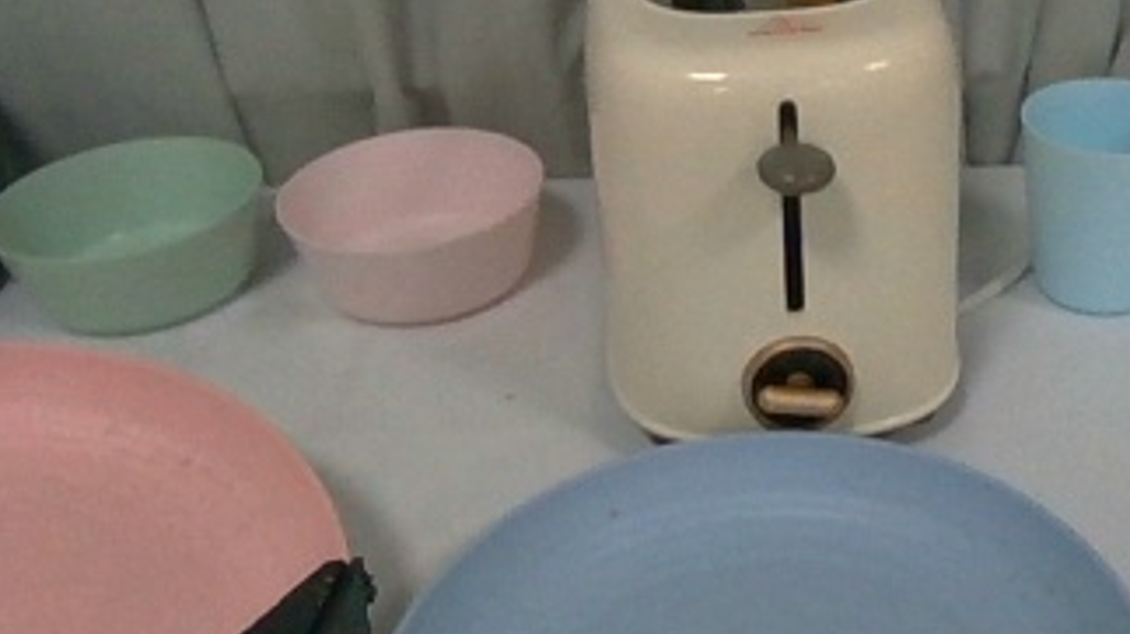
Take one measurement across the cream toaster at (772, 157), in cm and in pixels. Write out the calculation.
Physical span ≈ 12.7 cm
Opposite edges: (591, 161), (958, 154)
Span in the image = √((958 − 591)² + (161 − 154)²) = 367 px
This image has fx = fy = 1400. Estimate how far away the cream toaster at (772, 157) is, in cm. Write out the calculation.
Depth = focal length × physical span / span in the image = 1400 × 12.7 / 367 = 48.4 cm
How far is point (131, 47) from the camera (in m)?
0.661
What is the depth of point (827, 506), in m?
0.484
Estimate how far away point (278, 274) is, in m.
0.659
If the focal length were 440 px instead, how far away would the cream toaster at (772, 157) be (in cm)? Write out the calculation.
Depth = focal length × physical span / span in the image = 440 × 12.7 / 367 = 15.2 cm
